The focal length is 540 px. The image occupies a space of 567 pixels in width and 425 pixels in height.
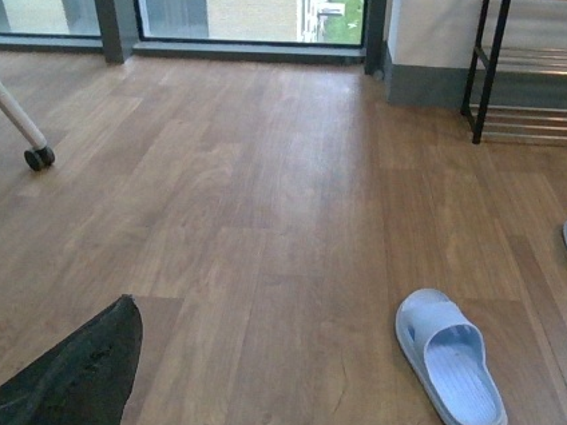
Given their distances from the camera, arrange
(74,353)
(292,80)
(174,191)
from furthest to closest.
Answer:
(292,80) > (174,191) > (74,353)

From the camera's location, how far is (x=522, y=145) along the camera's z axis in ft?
4.073

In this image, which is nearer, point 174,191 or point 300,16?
point 174,191

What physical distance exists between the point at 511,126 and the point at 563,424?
86.1 centimetres

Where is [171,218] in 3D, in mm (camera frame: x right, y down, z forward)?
(-209, 11, 1012)

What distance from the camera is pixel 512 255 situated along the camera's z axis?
899 millimetres

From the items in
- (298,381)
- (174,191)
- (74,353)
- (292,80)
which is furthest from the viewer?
(292,80)

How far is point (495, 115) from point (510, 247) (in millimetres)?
581

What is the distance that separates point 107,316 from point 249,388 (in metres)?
0.633

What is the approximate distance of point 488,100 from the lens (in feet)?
4.237

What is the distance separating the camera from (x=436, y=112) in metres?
1.401

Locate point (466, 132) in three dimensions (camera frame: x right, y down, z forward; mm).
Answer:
(451, -196, 1296)

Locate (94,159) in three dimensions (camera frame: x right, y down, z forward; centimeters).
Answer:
(-42.3, -11.9, 121.1)

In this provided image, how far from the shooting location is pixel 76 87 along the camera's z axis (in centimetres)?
159.4

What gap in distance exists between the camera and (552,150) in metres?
1.212

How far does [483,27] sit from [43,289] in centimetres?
114.6

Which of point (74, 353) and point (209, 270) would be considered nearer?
point (74, 353)

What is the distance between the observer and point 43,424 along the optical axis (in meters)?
0.071

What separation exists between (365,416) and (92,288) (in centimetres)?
46.6

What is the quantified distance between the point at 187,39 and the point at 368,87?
0.783 m

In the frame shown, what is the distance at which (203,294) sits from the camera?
832 millimetres

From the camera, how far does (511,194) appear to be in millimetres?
1060

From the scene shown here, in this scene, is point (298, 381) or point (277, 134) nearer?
point (298, 381)
